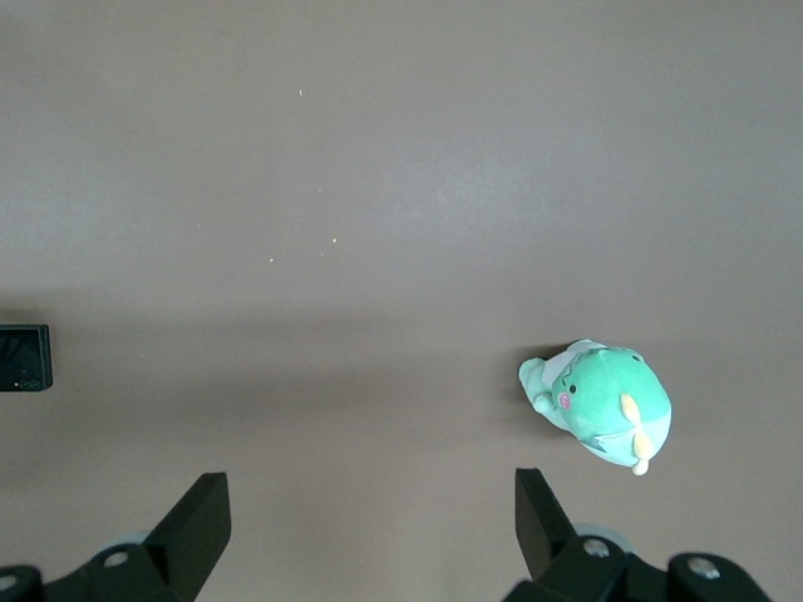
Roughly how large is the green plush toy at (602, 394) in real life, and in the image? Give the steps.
Real size: about 14.1 cm
Opposite edges: (554, 358), (665, 440)
Apparent size = sqrt((665 - 554)^2 + (440 - 358)^2) = 138 px
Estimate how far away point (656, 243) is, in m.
0.60
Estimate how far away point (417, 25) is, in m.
0.57
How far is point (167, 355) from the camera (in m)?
0.61
